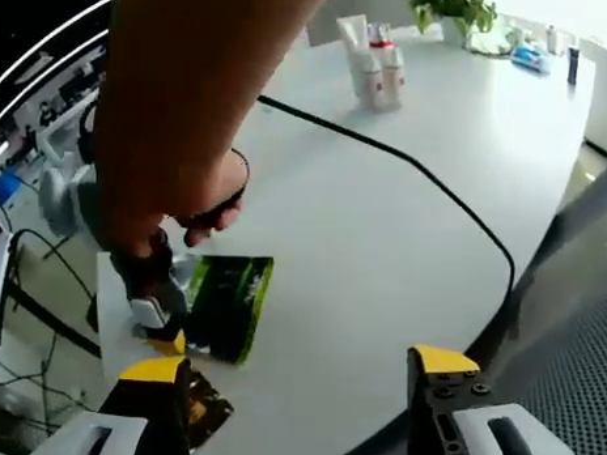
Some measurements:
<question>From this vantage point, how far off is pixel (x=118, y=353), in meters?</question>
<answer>~0.244 meters</answer>
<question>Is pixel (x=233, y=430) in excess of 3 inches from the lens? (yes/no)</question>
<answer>Yes</answer>
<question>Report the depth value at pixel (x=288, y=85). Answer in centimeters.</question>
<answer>~70.9 centimeters</answer>
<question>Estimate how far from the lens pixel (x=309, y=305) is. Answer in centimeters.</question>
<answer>~24.4 centimeters</answer>
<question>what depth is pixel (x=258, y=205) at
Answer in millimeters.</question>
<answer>~359 millimeters</answer>
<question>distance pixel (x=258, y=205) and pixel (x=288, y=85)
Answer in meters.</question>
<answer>~0.510 meters</answer>
